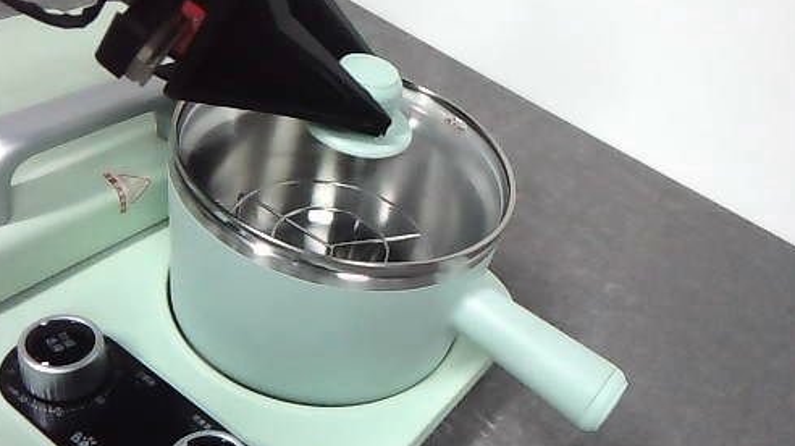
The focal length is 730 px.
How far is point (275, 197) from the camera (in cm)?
37.7
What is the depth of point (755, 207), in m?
0.68
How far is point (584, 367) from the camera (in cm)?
31.4
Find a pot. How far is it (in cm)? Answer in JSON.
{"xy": [386, 285], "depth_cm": 29.2}
